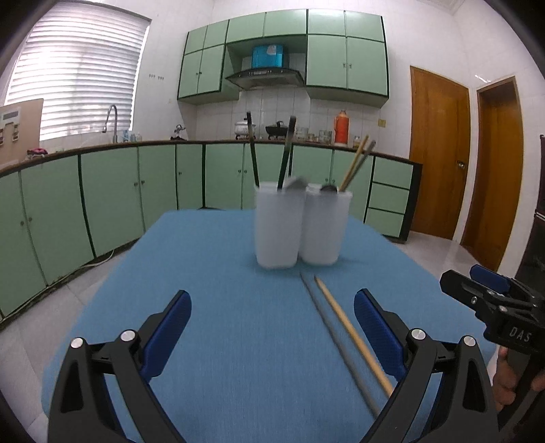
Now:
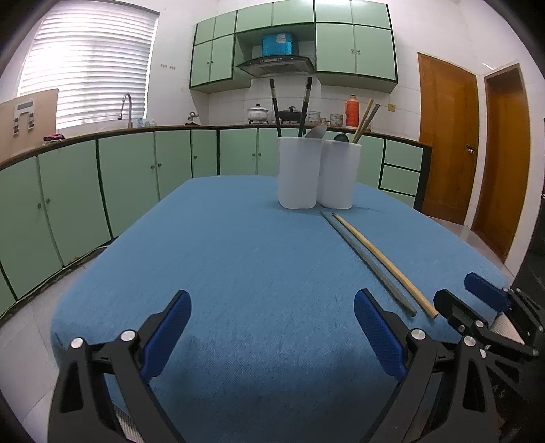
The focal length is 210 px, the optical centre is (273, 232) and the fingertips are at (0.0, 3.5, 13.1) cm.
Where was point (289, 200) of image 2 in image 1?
[266, 259]
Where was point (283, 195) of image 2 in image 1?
[261, 252]
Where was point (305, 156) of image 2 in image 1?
[286, 211]
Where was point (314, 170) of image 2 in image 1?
[295, 225]
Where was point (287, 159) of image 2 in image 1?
[264, 216]
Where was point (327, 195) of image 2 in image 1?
[310, 251]
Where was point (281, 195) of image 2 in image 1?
[259, 252]
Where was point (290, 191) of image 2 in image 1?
[268, 247]
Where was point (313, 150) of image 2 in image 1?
[296, 203]
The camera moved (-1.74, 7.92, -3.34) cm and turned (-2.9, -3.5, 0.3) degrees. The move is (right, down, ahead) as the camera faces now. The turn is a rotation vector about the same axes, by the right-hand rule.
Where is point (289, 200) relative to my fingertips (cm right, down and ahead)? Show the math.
Same point in image 1: (266, 259)
Lens distortion: small
Without the rotation = (266, 259) rotated by (2.9, 3.5, -0.3) degrees = (279, 248)
Parallax in y = 248 - 200 = 48 px
Pixels from centre = 248 - 232 = 16 px
Depth = (focal length * move down - pixels from centre * move ahead) / parallax = (210 * 7.92 - 16 * (-3.34)) / 48 = (1663.2 - (-53.44)) / 48 = 1716.64 / 48 = 35.8 cm
Right of the camera = (x - centre x) * depth / focal length = (289 - 273) * 35.8 / 210 = 2.7 cm
Down from the camera = (y - centre y) * depth / focal length = (200 - 232) * 35.8 / 210 = -5.5 cm
From the fingertips = (right, down, depth) - fingertips = (2.7, -5.5, 35.8) - (0.0, 3.5, 13.1) = (2.7, -9.0, 22.7) cm
Between the fingers? no
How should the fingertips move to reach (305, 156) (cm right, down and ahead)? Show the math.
Same point in image 1: (286, 211)
Lens distortion: too large to triangulate
Estimated depth ≈ 31.8 cm
Right of the camera ≈ 5.2 cm
Down from the camera ≈ -12.1 cm
From the fingertips = (right, down, depth) - fingertips = (5.2, -12.1, 31.8) - (0.0, 3.5, 13.1) = (5.2, -15.6, 18.7) cm
Between the fingers? no
